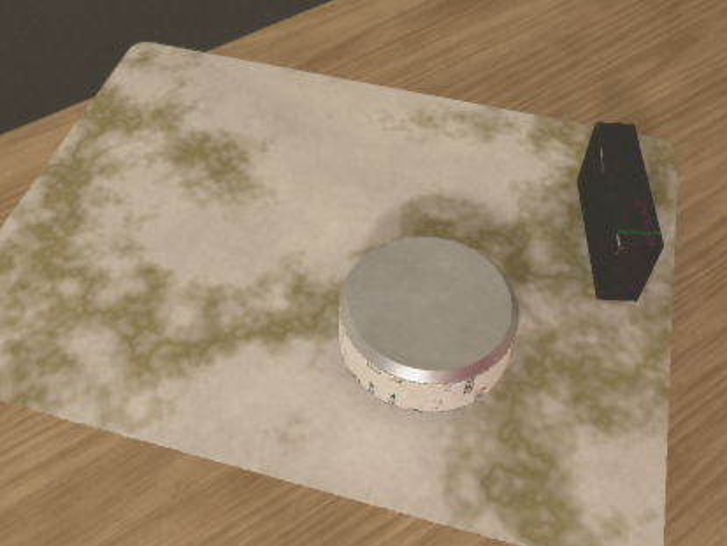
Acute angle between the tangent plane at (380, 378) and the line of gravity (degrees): 1°
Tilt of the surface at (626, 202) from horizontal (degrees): 0°
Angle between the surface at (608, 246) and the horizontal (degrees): 90°
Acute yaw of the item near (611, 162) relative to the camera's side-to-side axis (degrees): 88°
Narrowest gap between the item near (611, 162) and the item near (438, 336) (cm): 5 cm
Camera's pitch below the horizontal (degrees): 52°
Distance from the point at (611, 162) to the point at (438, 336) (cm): 14 cm
